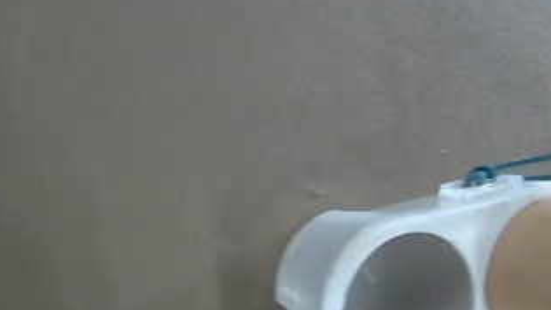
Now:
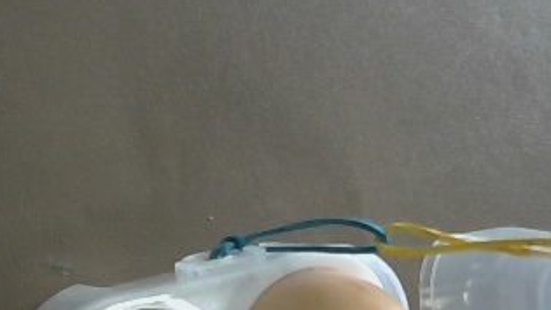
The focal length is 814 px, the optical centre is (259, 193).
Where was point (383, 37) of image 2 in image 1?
out of view
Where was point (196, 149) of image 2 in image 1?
[432, 86]
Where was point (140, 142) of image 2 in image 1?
[386, 79]
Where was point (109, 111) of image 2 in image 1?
[361, 50]
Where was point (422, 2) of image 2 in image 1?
out of view
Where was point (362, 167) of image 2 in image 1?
out of view
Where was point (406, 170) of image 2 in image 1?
out of view
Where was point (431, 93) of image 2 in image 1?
out of view
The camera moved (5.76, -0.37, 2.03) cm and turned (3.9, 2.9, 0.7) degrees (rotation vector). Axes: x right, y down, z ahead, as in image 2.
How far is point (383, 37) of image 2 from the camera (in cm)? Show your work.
In image 1: out of view, so can't triangulate
Depth by eye ≈ 25.9 cm
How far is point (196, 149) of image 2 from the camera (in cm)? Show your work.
In image 1: (432, 86)
Lens distortion: small
With the camera's turn undone = (432, 86) rotated by (-3.9, -2.9, -0.7) degrees = (387, 141)
Shift in x = 387 - 196 = 191 px
Pixels from centre = 387 - 259 = 128 px
Depth = (focal length * move right - pixels from centre * move ahead) / shift = (814 * 5.76 - 128 * 2.03) / 191 = (4688.64 - 259.84) / 191 = 4428.8 / 191 = 23.2 cm
